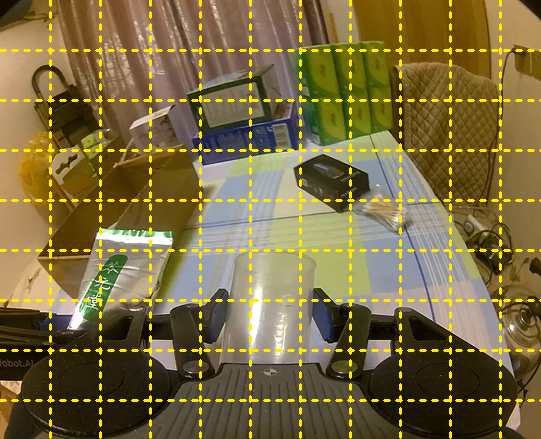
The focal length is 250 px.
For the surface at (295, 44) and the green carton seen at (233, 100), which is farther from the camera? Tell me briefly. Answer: The more distant is the surface at (295, 44).
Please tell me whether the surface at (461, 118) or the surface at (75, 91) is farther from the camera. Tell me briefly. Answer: The surface at (75, 91) is deeper.
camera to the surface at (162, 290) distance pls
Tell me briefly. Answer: 0.382 m from the camera.
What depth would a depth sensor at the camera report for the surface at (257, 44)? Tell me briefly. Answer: It's about 1.237 m away.
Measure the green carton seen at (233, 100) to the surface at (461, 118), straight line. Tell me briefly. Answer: My estimate is 0.718 m.
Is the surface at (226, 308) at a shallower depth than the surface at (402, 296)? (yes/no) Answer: Yes
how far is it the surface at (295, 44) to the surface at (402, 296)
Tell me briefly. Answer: About 1.500 m, straight-line.
